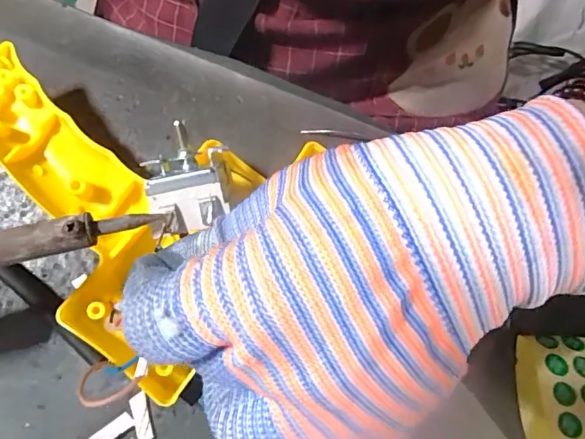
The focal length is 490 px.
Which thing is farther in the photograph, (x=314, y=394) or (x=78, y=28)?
(x=78, y=28)

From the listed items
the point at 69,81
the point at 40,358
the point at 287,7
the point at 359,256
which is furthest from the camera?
the point at 287,7

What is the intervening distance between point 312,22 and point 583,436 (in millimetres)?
244

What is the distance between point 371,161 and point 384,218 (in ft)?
0.064

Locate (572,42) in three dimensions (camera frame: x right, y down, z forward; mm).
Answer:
(659, -418, 1149)

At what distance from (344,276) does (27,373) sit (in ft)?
0.577

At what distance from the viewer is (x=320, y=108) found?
25.3cm

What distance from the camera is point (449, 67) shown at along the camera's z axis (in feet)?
1.142

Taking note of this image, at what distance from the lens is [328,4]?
28.7 centimetres

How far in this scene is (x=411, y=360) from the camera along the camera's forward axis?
0.123 meters

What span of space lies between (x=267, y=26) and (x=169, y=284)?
0.685ft

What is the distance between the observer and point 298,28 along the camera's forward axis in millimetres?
288

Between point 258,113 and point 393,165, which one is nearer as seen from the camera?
point 393,165

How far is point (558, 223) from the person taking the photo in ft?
0.409

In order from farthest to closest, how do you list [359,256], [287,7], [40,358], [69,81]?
1. [287,7]
2. [69,81]
3. [40,358]
4. [359,256]

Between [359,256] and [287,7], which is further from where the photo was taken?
[287,7]

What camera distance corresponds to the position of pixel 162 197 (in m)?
0.178

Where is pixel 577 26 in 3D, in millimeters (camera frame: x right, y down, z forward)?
(669, -454, 1144)

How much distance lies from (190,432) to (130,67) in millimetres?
180

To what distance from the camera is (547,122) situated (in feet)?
0.418

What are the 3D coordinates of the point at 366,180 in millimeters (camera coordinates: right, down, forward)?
(19, -10, 126)

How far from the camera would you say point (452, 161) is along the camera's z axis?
127 millimetres

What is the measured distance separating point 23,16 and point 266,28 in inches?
5.17
